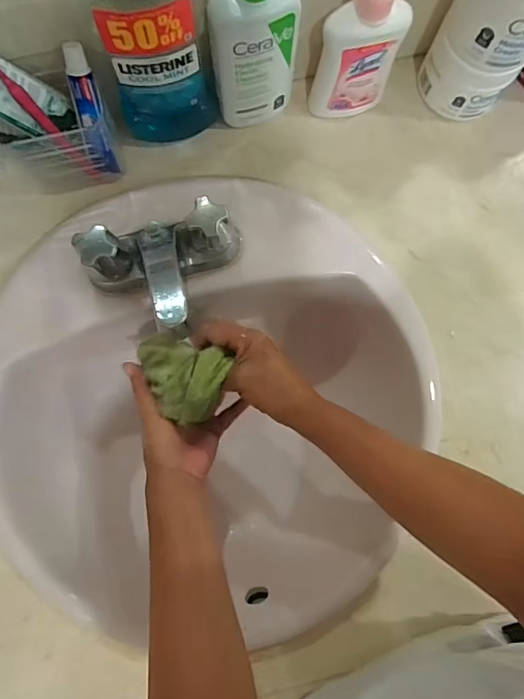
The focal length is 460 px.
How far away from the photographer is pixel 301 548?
49.8cm

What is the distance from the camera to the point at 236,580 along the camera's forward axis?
0.48 metres

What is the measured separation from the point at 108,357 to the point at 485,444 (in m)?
0.45

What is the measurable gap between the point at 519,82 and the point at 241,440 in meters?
0.53

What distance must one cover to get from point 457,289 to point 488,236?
7.1 centimetres

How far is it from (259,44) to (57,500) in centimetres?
48.0

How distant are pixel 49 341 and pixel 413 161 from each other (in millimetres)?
433

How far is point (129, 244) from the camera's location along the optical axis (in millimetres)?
433

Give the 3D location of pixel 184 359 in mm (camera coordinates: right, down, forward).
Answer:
(-70, 9, 415)

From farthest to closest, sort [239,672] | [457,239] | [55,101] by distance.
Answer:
[457,239]
[55,101]
[239,672]

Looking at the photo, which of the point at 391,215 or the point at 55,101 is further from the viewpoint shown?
the point at 391,215

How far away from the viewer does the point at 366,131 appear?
1.676 ft

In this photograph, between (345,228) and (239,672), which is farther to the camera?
(345,228)

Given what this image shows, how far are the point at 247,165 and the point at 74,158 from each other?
179 mm

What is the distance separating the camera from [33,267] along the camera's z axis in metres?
0.46

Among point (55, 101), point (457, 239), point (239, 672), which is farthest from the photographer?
point (457, 239)

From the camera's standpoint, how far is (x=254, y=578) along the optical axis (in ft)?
1.58

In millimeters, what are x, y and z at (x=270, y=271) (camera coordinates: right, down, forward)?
(9, -79, 466)

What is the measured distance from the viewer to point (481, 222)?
505 millimetres

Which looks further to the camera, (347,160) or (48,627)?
(347,160)

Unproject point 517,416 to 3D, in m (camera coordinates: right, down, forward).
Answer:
(0.264, 0.069, 0.476)

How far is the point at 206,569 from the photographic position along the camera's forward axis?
38.2 centimetres

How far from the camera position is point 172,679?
1.076 ft
